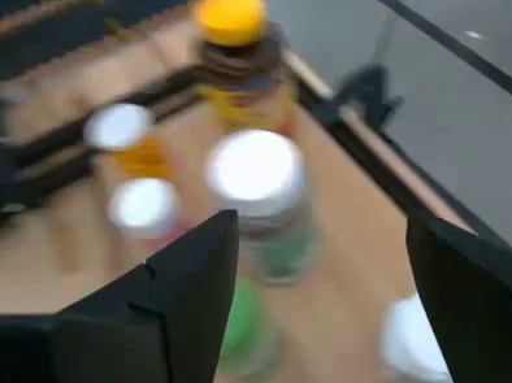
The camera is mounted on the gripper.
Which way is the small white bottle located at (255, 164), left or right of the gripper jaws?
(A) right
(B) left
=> B
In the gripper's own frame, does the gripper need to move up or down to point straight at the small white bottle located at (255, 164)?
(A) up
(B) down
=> B
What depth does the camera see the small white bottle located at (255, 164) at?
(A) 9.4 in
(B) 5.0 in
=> A
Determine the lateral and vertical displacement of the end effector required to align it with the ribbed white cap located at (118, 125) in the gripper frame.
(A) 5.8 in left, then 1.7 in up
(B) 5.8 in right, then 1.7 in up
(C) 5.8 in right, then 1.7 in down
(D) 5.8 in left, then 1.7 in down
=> D
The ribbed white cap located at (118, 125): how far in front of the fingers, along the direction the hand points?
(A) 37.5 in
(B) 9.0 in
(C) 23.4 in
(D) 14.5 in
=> B
